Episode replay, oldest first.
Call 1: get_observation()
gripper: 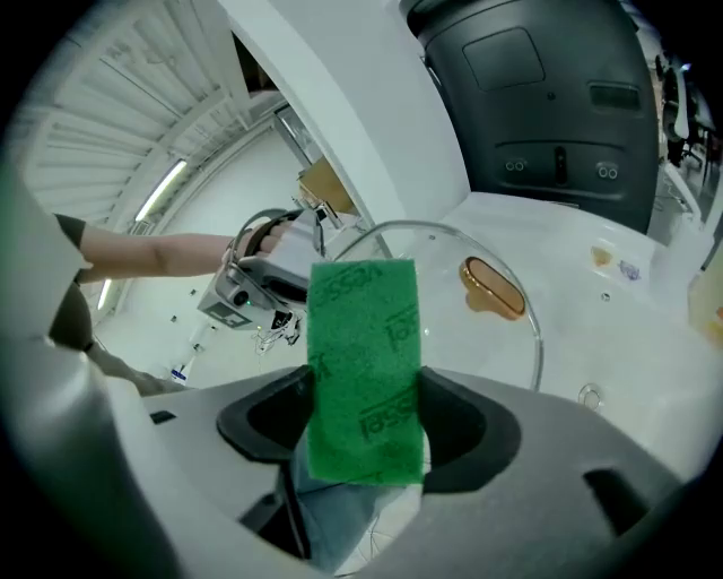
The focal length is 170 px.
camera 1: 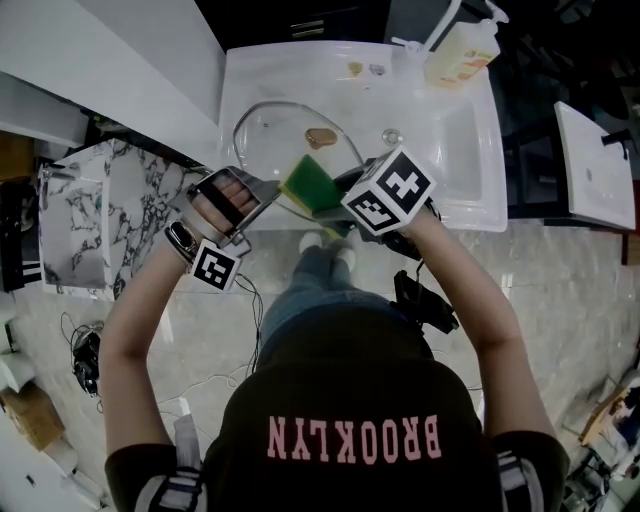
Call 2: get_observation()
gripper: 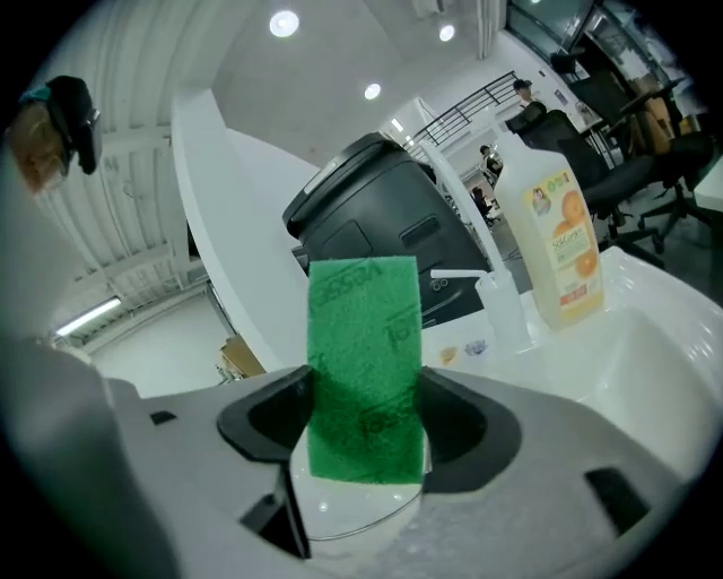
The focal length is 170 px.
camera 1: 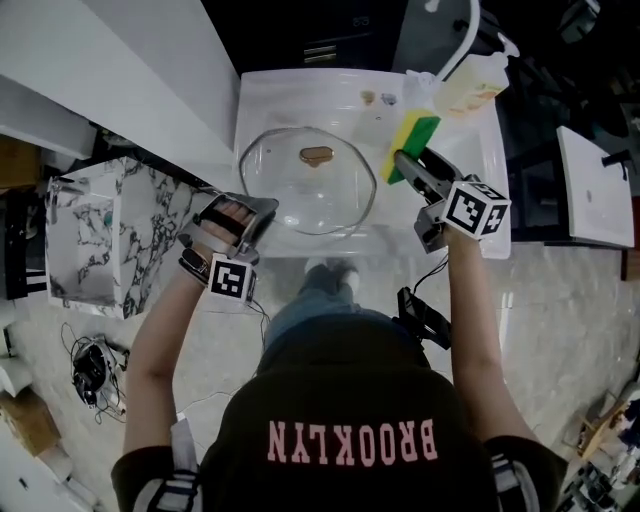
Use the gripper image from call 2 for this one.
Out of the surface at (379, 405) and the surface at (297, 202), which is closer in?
surface at (379, 405)
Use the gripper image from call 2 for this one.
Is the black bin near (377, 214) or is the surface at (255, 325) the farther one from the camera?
black bin near (377, 214)
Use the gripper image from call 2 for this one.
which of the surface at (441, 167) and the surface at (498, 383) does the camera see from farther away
surface at (441, 167)
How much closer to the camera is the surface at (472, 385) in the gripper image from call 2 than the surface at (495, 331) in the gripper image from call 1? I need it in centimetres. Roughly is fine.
16
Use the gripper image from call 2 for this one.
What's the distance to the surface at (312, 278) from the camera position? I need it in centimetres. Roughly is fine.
11
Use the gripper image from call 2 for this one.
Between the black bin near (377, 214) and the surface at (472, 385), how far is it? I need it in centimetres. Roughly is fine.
49
